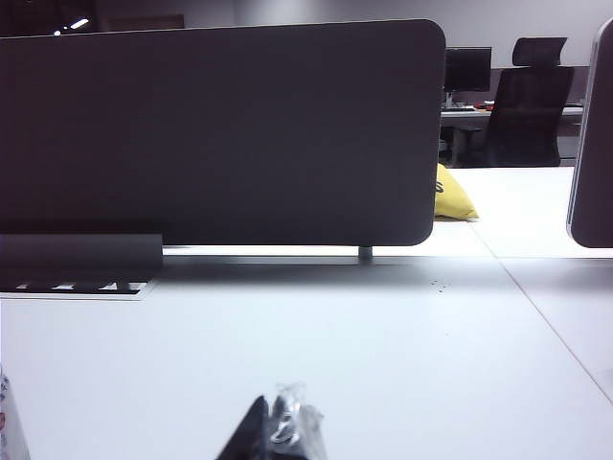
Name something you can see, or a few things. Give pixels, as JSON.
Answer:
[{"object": "can", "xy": [11, 417]}]

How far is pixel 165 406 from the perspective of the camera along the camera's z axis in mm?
385

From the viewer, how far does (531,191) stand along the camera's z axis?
1.06m

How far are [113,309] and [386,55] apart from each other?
48.4 centimetres

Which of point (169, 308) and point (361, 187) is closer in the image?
point (169, 308)

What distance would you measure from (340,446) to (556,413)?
7.21 inches

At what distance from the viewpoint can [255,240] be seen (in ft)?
2.23

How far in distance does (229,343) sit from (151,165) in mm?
317

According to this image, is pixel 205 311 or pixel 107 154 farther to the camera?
pixel 107 154

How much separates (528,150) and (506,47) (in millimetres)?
2189

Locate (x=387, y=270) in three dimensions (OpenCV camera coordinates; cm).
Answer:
(11.2, 6.3, 64.8)

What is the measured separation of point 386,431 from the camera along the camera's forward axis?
349 millimetres

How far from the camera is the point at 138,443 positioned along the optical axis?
34.6 cm

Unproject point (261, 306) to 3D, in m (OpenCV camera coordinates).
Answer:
(-0.065, 0.099, 0.555)

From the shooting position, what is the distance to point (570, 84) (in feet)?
9.35

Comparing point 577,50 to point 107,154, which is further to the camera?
point 577,50

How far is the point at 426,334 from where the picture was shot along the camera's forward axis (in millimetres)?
481

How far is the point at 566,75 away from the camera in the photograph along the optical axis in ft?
9.30
